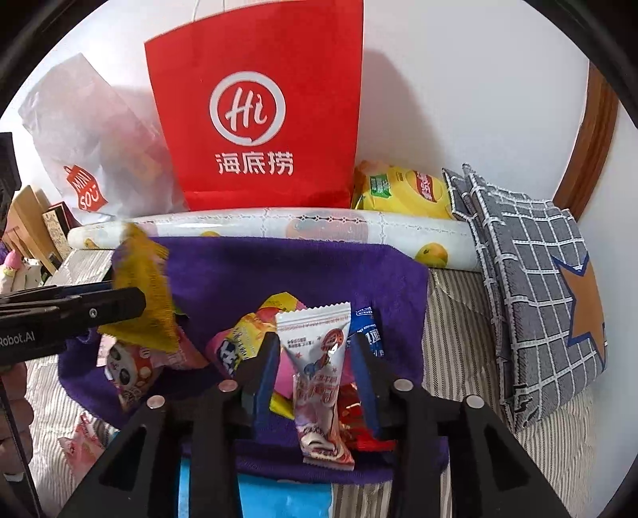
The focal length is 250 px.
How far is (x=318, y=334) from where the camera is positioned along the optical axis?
0.119 metres

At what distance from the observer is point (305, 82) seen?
0.171 metres

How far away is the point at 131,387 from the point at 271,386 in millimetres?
146

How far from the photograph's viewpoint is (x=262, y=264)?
25.6 cm

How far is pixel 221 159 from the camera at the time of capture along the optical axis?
24.9 centimetres

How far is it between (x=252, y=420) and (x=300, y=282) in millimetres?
187

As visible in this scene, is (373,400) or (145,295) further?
(145,295)

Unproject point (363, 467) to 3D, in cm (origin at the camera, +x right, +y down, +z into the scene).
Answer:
(3.3, 12.5, 12.4)

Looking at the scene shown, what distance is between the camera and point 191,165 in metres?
0.255

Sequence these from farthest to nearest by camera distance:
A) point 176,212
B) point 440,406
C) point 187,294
point 176,212 → point 187,294 → point 440,406

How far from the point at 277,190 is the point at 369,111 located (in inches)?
7.32

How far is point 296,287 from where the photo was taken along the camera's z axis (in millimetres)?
246

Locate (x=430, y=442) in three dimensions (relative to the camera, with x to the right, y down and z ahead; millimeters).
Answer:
(32, 45, 50)

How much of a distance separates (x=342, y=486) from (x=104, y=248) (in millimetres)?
449

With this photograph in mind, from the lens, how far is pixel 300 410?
125 millimetres

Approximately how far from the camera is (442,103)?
257 millimetres

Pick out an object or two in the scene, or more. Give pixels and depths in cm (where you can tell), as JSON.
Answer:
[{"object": "grey checked cushion", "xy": [538, 287]}, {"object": "yellow chip bag", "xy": [403, 191], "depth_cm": 29.2}, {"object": "pink packet", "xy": [82, 442]}, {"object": "blue pack", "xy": [279, 498]}, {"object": "striped bedding", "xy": [471, 319], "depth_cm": 22.8}, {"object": "pink-and-yellow bag", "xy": [243, 343], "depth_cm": 15.1}]

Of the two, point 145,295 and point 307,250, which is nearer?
point 145,295
